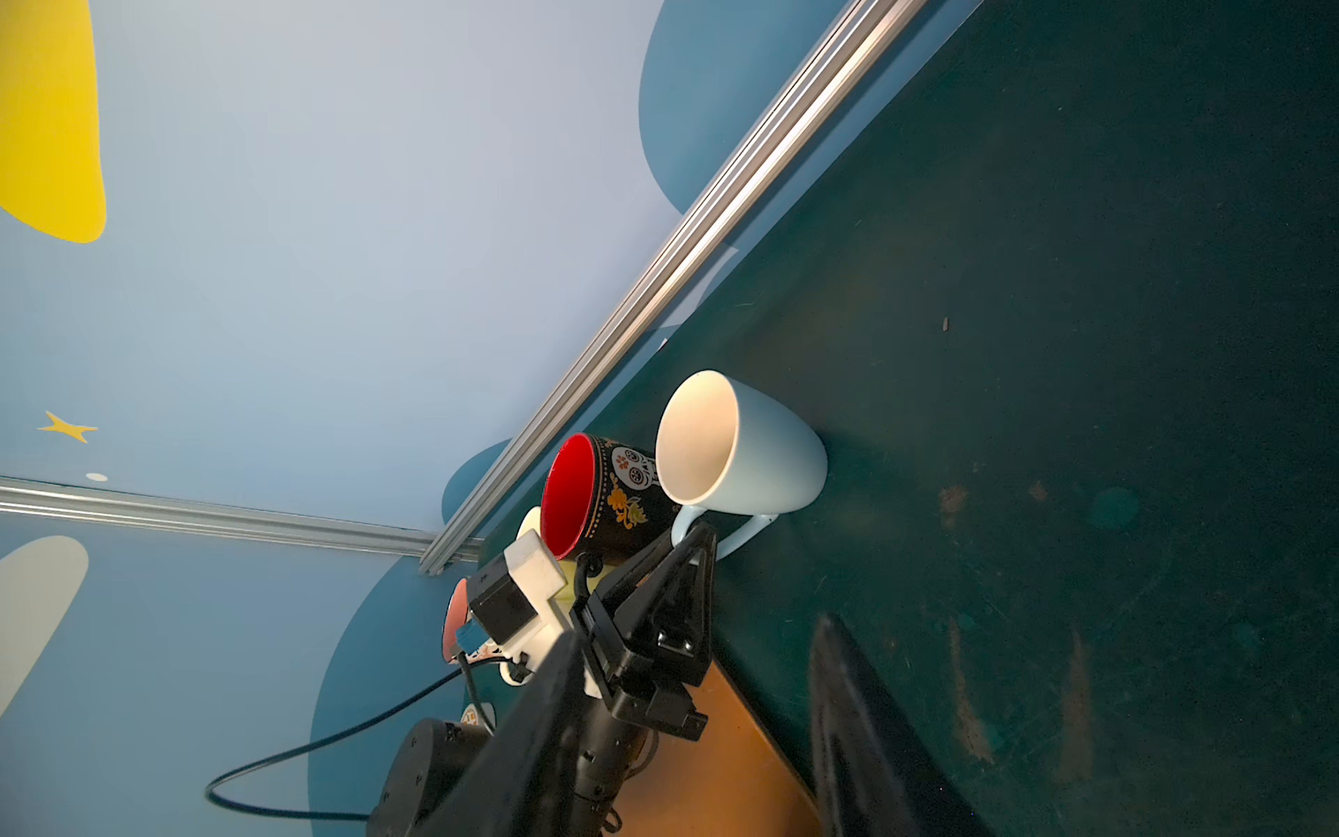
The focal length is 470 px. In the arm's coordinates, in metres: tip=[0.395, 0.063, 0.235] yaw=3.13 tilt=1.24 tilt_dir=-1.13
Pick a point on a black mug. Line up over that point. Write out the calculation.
Black mug: pixel (630, 499)
Where the gripper would land: (1058, 668)
Gap right in the image ≈ -0.236 m
Gap up in the image ≈ 0.121 m
Image right, in the arm's axes = (cos(yaw), sin(yaw)) = (cos(3.13), sin(3.13)) = (-1.000, 0.012)
Image up, in the arm's axes = (-sin(yaw), cos(yaw)) = (-0.012, -1.000)
Move = gap right * image right + gap up * image up = -0.236 * (-1.000, 0.012) + 0.121 * (-0.012, -1.000) = (0.235, -0.124) m
Target = tip + move = (0.395, 0.063) + (0.235, -0.124) = (0.630, -0.061) m
Length of the move = sqrt(0.235^2 + (-0.124)^2) = 0.266 m
Lined up to begin with (within 0.02 m)? 0.266 >= 0.02, so no
